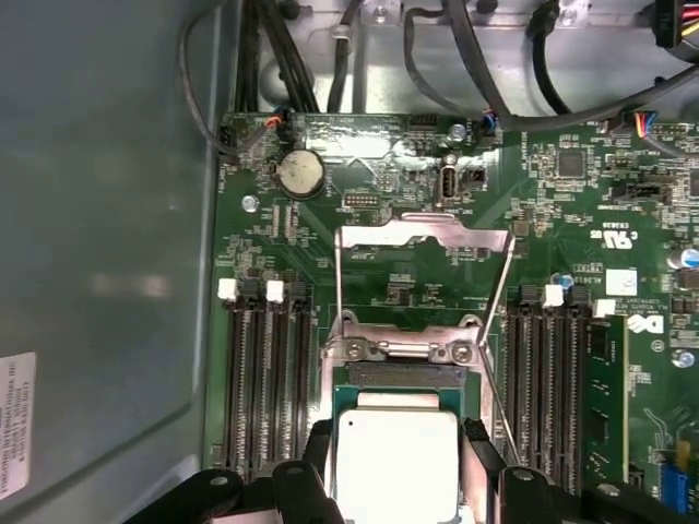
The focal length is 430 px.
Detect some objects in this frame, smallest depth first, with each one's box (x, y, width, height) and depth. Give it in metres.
1. black cable: [442, 0, 257, 132], 0.146 m
2. black cable: [178, 0, 90, 156], 0.166 m
3. black cable: [642, 133, 57, 26], 0.178 m
4. green motherboard: [205, 115, 494, 396], 0.179 m
5. blue connector: [660, 464, 28, 50], 0.180 m
6. black RAM slot: [560, 306, 31, 189], 0.183 m
7. black RAM slot: [550, 310, 21, 169], 0.186 m
8. black RAM slot: [520, 309, 23, 159], 0.186 m
9. metal CPU socket bracket: [321, 213, 193, 221], 0.186 m
10. black RAM slot: [536, 309, 20, 167], 0.187 m
11. black RAM slot: [503, 306, 21, 132], 0.189 m
12. black RAM slot: [244, 299, 21, 182], 0.192 m
13. black RAM slot: [266, 302, 22, 160], 0.192 m
14. black RAM slot: [222, 301, 22, 168], 0.192 m
15. black RAM slot: [291, 299, 20, 159], 0.192 m
16. black cable: [258, 0, 62, 112], 0.210 m
17. black cable: [258, 9, 50, 103], 0.214 m
18. black cable: [403, 8, 66, 108], 0.216 m
19. black cable: [327, 0, 36, 112], 0.219 m
20. black cable: [246, 0, 14, 112], 0.219 m

